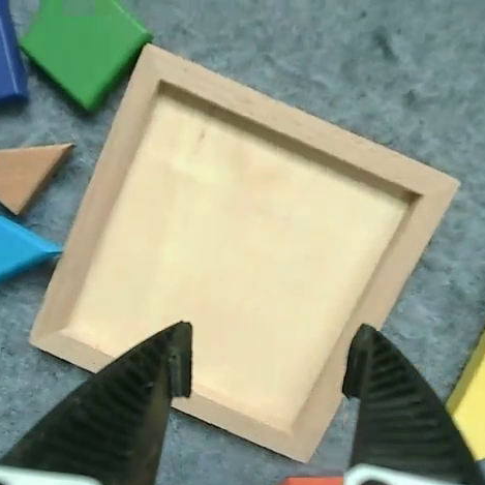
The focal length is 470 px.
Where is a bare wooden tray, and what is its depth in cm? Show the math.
Location: (303, 131)
Endpoints: (86, 192), (382, 323)
Span in the image = √((382 − 86)² + (323 − 192)²) = 324 px
True span ≈ 11.7 cm
Depth = focal length × true span / span in the image = 470 × 11.7 / 324 = 17.0 cm
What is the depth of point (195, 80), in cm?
16.1
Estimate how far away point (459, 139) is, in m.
0.164
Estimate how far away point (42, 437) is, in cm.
8.3
